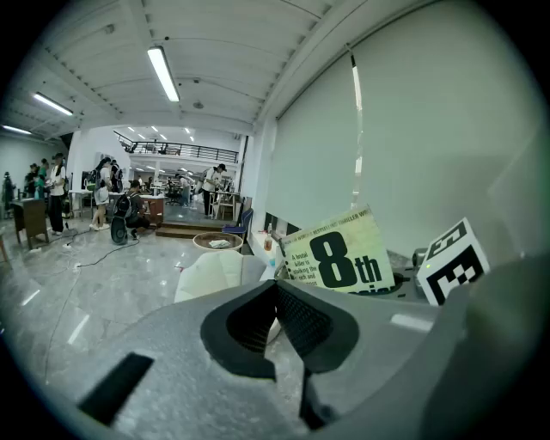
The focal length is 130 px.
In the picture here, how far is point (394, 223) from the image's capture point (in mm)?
494

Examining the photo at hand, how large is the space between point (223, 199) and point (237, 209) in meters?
0.479

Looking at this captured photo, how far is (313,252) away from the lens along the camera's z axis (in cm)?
19.9

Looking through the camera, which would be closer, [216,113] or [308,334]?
[308,334]

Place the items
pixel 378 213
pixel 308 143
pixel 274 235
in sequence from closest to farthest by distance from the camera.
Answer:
1. pixel 378 213
2. pixel 308 143
3. pixel 274 235

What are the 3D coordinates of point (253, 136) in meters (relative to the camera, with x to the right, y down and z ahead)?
(-0.500, -2.005, 2.925)

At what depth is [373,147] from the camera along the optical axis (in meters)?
0.587

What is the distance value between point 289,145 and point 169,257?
7.433ft

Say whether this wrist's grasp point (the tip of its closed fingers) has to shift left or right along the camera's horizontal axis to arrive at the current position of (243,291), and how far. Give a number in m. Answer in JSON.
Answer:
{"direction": "left", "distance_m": 0.029}

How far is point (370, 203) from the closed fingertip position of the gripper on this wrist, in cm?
74.5

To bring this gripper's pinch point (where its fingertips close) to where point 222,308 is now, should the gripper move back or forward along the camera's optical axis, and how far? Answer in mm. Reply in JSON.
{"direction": "back", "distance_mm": 48}

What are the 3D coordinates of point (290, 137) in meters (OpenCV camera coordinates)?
(0.233, -1.049, 1.553)

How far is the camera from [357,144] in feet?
2.266

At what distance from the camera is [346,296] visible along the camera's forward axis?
0.071 metres

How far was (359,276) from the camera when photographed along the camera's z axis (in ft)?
0.513

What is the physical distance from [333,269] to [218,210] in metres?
3.430

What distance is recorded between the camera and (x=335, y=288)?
0.179 meters

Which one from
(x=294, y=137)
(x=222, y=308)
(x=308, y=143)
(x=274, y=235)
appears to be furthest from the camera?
(x=274, y=235)

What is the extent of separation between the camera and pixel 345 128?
76.3 centimetres

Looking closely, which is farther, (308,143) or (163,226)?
(163,226)

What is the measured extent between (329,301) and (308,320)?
1.7 centimetres

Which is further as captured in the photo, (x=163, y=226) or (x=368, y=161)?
(x=163, y=226)

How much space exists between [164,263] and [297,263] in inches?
76.31

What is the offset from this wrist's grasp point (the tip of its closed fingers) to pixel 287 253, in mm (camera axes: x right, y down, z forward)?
(18, 13, 119)

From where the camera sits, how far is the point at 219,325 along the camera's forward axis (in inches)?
1.90

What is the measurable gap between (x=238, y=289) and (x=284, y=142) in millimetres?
1993

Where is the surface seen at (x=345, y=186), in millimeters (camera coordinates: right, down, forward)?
(480, -201, 782)
